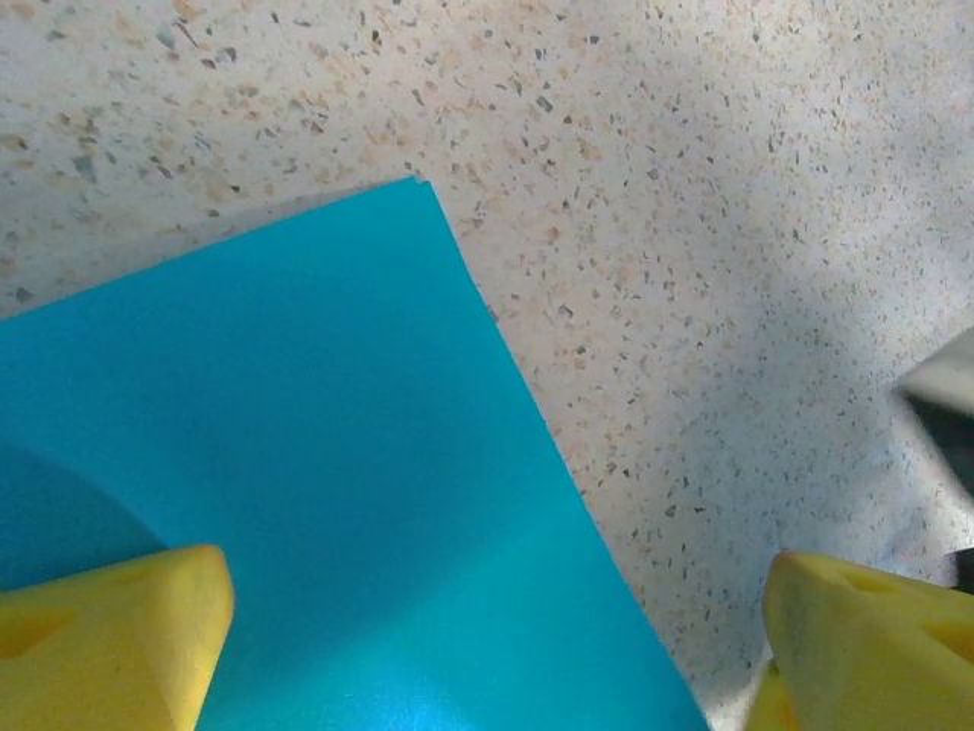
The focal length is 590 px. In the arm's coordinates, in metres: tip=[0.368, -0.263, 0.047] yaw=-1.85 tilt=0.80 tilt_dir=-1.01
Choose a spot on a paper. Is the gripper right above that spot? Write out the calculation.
Paper: at (306, 456)
Going straight down, the gripper lands at: (420, 552)
Offset right in the picture ≈ -0.023 m
Offset up in the picture ≈ 0.019 m
Picture right, in the arm's axes = (cos(yaw), sin(yaw)) = (cos(-1.85), sin(-1.85)) = (-0.276, -0.961)
Picture up, in the arm's axes = (-sin(yaw), cos(yaw)) = (0.961, -0.276)
Move = offset right * picture right + offset up * picture up = -0.023 * (-0.276, -0.961) + 0.019 * (0.961, -0.276) = (0.025, 0.017) m
Target = tip + move = (0.368, -0.263) + (0.025, 0.017) = (0.393, -0.246) m
Length of the move = sqrt(0.025^2 + 0.017^2) = 0.030 m
Lined up (within 0.02 m)? 0.030 >= 0.02, so no
